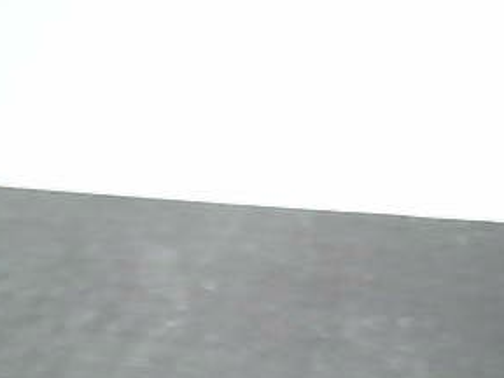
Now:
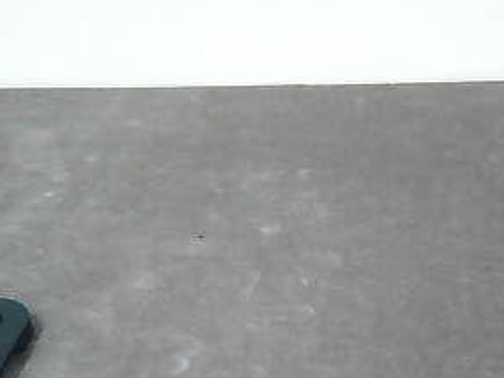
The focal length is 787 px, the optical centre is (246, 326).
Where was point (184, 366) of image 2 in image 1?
out of view
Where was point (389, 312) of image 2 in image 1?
out of view
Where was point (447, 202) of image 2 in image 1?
out of view
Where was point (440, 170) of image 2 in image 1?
out of view
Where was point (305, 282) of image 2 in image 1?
out of view
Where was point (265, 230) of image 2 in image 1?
out of view
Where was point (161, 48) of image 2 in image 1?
[279, 173]
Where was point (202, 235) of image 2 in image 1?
out of view
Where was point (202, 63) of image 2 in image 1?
[314, 189]
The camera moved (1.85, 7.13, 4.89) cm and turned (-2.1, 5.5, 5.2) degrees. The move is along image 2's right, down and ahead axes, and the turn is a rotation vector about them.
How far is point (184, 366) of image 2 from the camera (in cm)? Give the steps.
Match in image 1: out of view, so can't triangulate
Depth ≈ 35.2 cm
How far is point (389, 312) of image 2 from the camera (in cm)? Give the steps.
Match in image 1: out of view, so can't triangulate
Depth ≈ 38.3 cm
